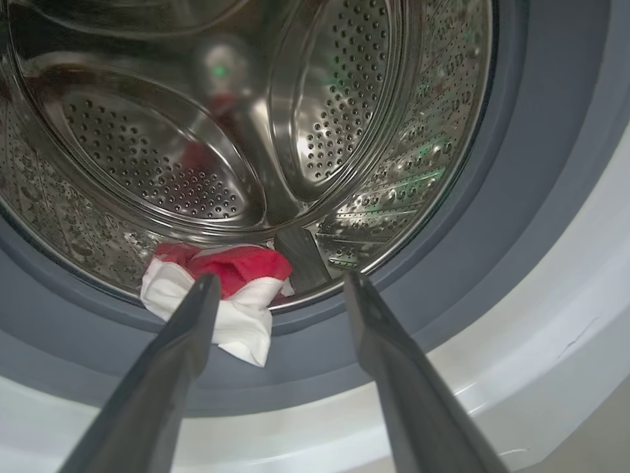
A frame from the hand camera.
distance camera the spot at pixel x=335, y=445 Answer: 24.2 centimetres.
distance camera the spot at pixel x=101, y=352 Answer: 20.5 centimetres.
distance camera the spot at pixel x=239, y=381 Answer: 20.9 centimetres.
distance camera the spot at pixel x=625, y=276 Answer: 18.7 centimetres.
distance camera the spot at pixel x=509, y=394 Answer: 21.9 centimetres.
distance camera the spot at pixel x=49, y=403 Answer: 16.8 centimetres.
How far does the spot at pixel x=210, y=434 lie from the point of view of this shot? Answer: 20.5 centimetres.
